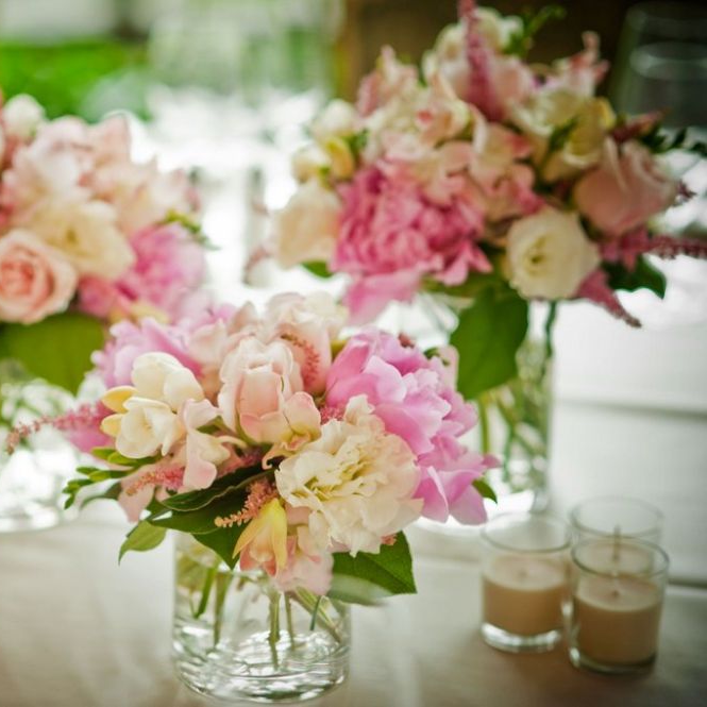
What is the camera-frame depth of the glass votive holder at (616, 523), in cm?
149.7
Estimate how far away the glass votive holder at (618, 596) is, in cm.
142.1
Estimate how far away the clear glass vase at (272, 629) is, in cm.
139.0
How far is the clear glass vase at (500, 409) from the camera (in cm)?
159.8
